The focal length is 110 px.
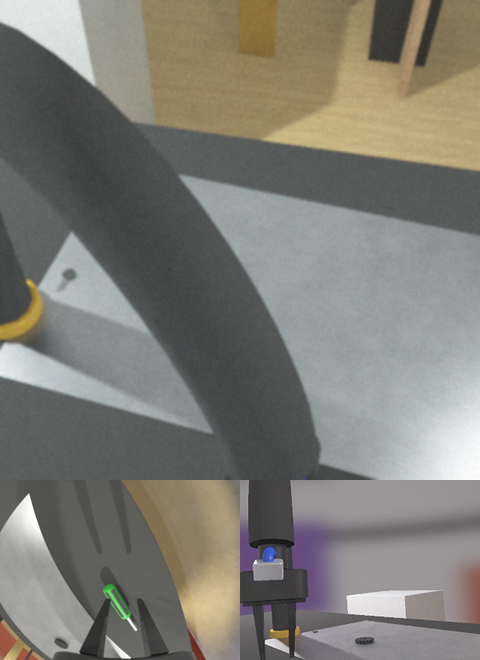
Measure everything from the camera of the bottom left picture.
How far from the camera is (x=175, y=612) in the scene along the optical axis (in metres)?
0.209

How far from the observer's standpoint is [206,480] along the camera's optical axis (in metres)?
0.103

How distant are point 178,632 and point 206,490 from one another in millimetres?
345

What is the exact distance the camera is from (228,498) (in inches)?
3.34

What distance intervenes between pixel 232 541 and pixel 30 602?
483 mm

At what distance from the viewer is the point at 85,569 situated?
0.591ft

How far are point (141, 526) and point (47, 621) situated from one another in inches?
12.62

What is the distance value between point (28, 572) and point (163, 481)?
42.7 cm

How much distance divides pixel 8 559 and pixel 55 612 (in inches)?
7.52

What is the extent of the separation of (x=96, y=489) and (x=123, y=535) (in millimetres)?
91

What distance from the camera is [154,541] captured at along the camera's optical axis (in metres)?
0.163

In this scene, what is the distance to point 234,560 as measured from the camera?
0.136m

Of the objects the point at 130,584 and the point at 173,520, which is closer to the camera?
the point at 130,584

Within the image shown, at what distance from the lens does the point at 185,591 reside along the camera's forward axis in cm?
60.5

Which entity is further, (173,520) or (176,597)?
(173,520)

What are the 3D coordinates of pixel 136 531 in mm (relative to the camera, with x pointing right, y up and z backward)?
(25, 59, -159)

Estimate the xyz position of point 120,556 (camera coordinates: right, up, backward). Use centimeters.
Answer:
(0.0, 2.1, -17.2)

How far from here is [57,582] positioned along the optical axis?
0.190 m

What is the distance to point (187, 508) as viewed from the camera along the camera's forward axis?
0.216 meters

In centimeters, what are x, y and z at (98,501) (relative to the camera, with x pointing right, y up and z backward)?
(-3.4, 10.6, -14.4)
